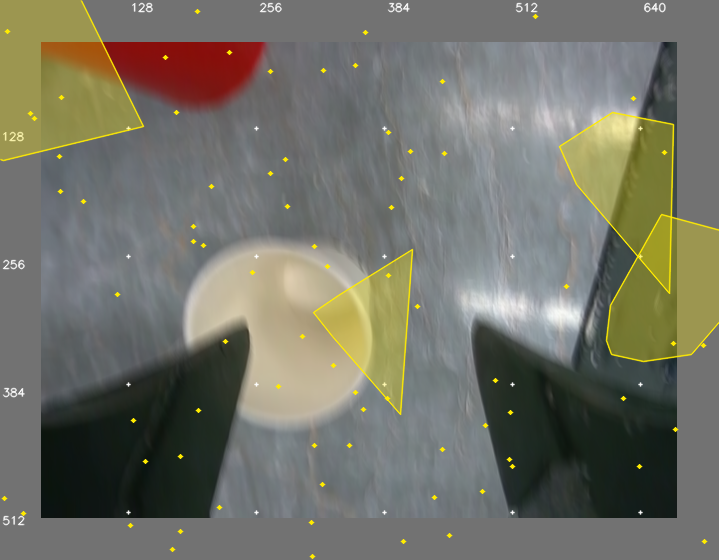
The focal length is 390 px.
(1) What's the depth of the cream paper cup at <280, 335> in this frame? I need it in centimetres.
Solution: 24.1
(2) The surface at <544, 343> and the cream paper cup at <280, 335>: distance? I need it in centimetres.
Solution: 18.3
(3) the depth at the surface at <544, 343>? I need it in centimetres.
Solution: 27.5
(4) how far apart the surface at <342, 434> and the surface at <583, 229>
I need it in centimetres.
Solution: 23.3
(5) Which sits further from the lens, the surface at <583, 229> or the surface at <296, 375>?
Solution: surface at <583, 229>
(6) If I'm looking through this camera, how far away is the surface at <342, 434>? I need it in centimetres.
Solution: 31.2
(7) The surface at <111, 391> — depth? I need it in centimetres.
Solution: 8.5
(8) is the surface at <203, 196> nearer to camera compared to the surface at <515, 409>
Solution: No.
